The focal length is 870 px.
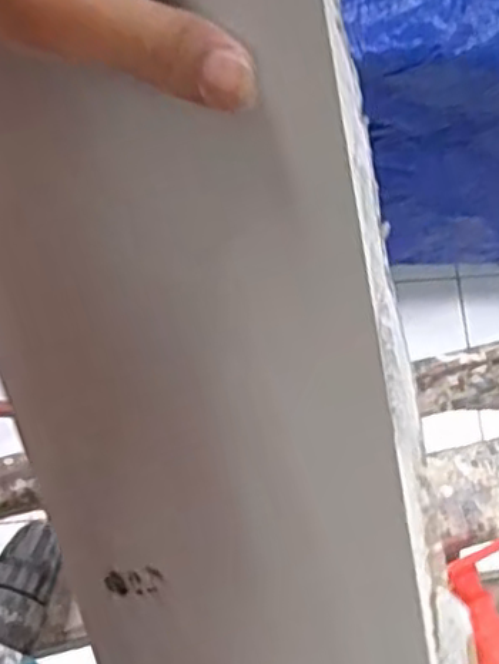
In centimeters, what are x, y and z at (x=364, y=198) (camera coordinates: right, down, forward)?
(3.5, -3.9, 26.7)

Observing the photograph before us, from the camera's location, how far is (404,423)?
280 millimetres

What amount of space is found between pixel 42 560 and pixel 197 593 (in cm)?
19.6

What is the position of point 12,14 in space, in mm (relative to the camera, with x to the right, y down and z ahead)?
(-66, -88, 278)

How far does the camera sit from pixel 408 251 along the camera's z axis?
7.897 feet

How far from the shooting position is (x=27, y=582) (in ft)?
1.710

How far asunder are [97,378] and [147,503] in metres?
0.057

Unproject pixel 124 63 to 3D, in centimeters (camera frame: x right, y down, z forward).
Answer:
(-3.5, -7.7, 28.0)

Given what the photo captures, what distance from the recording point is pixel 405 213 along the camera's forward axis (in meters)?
2.274

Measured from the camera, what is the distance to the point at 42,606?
52.1cm

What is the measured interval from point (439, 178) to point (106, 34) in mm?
1988

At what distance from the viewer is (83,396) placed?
0.370m

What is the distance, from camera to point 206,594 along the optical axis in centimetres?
36.6

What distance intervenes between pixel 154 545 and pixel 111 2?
210 mm

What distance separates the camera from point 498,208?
222.5cm

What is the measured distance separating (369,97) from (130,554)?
1699 millimetres

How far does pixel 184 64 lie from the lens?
0.898 ft
